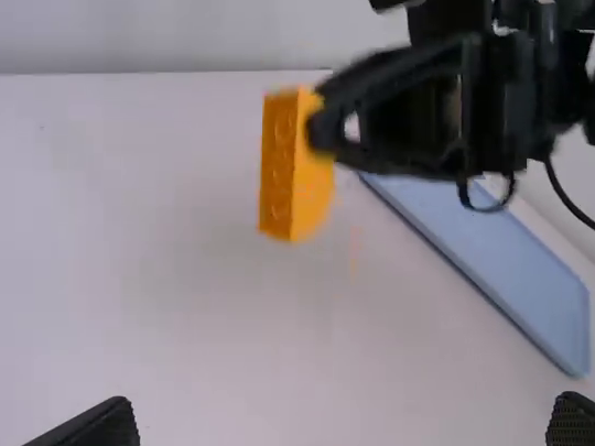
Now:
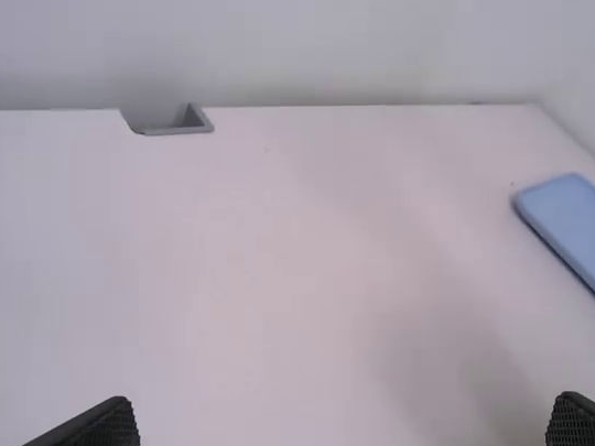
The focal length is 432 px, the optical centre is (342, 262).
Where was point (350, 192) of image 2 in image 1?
[170, 169]
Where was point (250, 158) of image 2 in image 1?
[31, 136]
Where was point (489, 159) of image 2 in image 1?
hidden
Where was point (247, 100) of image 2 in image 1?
[28, 66]
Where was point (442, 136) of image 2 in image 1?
hidden
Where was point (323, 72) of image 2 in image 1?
[128, 32]
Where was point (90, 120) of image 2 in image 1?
out of view
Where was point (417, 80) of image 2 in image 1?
[248, 44]
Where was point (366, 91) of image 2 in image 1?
[190, 56]
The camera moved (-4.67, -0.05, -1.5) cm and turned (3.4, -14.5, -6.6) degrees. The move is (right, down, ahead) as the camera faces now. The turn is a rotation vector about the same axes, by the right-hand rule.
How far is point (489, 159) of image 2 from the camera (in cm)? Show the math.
Same point in image 1: hidden, so can't triangulate
Estimated depth ≈ 58.8 cm
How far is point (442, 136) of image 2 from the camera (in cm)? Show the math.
Same point in image 1: hidden, so can't triangulate
Estimated depth ≈ 56.2 cm
